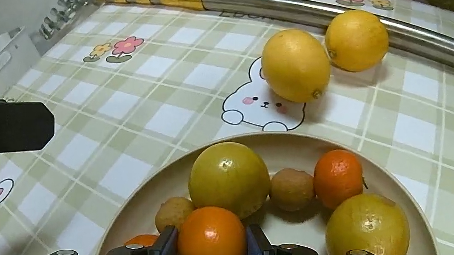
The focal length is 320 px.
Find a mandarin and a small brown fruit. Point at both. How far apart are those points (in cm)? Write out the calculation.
Mandarin: at (211, 239), depth ≈ 12.9 cm
Small brown fruit: at (291, 194), depth ≈ 18.2 cm
Gap across the image ≈ 4.8 cm
Depth gap = 18.2 − 12.9 = 5.3 cm
Distance = √(gap across the image² + depth gap²) = √(4.8² + 5.3²) = 7.2 cm
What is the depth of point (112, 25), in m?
0.428
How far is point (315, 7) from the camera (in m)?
0.304
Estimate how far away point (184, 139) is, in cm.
25.9
